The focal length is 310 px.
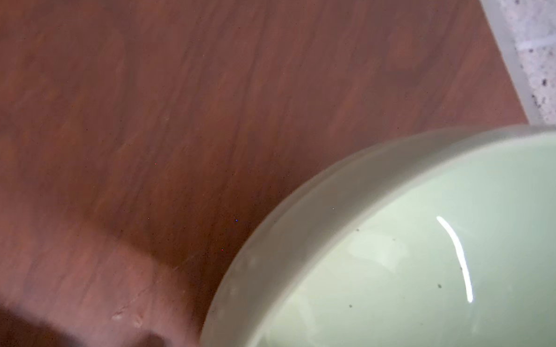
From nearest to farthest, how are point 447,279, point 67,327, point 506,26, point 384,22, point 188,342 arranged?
point 67,327 → point 188,342 → point 447,279 → point 384,22 → point 506,26

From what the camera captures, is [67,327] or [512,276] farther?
[512,276]

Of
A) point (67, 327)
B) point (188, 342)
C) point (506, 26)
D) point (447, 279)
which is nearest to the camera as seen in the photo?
point (67, 327)

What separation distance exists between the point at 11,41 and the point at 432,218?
0.157 meters

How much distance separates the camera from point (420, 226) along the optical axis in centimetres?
13.9

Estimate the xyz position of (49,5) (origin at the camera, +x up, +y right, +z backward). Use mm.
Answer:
(48, -69, -88)

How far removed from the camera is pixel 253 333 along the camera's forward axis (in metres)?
0.064

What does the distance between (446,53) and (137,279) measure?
0.639 feet

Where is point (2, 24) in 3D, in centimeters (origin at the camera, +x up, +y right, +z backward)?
(4.1, -7.9, -8.1)

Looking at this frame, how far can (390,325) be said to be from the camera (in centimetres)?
14.8

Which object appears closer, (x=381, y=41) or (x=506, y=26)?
(x=381, y=41)

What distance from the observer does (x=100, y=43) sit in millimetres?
97

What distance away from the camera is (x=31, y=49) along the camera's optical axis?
0.085 metres

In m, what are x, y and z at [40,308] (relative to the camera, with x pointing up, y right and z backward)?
(-0.043, -0.082, -0.090)

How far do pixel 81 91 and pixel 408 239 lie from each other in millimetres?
135

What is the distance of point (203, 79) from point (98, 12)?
40 mm

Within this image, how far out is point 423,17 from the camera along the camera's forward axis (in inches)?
7.35

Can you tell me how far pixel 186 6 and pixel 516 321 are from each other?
6.73 inches

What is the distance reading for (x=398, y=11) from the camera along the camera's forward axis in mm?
175

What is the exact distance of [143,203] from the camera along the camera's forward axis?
109 mm

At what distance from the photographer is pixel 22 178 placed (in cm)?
8.5

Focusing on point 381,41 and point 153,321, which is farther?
point 381,41
